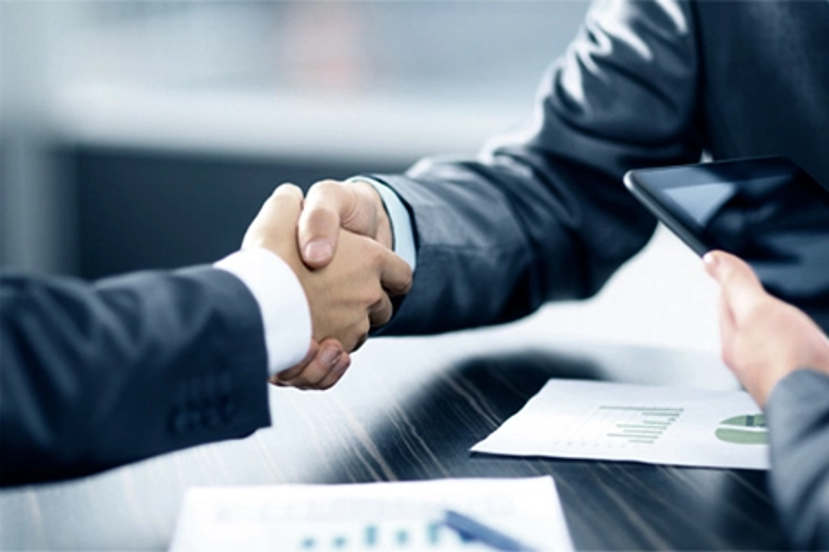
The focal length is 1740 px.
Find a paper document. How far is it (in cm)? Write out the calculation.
Location: (634, 425)
Edges: (475, 445), (765, 428)
Size in the image = √((765 - 475)² + (445 - 428)²) = 290 px
Real size ≈ 20.3 cm
Depth = focal length · real size / size in the image = 1740 · 20.3 / 290 = 121.8 cm
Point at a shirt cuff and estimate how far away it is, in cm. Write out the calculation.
Location: (275, 304)
Edges: (251, 249), (299, 361)
Size in the image = √((299 - 251)² + (361 - 249)²) = 122 px
Real size ≈ 8.5 cm
Depth = focal length · real size / size in the image = 1740 · 8.5 / 122 = 121.2 cm
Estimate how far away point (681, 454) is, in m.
1.149
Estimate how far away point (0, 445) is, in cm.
105.8
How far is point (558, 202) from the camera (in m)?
1.609
